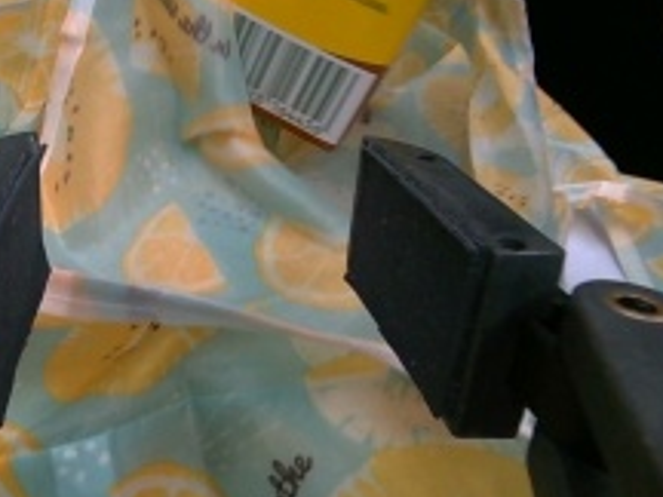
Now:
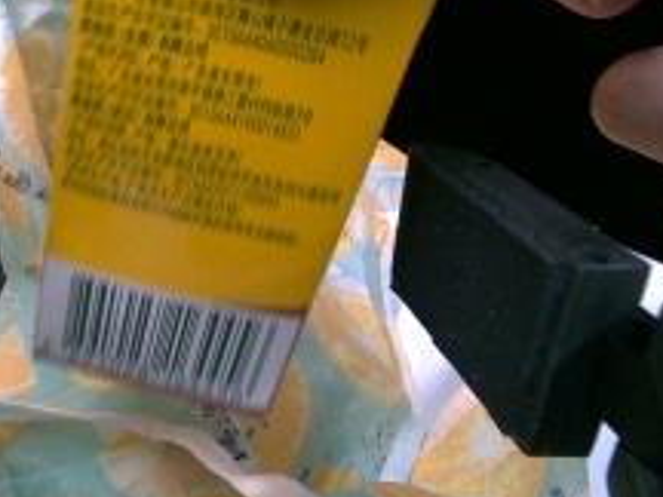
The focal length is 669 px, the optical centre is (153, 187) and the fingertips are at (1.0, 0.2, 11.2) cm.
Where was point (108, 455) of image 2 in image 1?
[317, 382]
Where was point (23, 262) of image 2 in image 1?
[183, 133]
